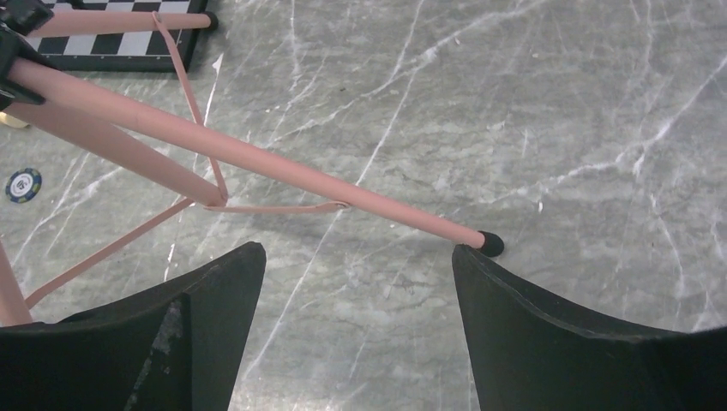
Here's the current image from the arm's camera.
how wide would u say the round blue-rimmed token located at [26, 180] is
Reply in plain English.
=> The round blue-rimmed token located at [26, 180] measures 4.0 centimeters across.
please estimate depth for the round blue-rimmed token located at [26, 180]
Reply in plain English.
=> The depth of the round blue-rimmed token located at [26, 180] is 40.5 centimeters.
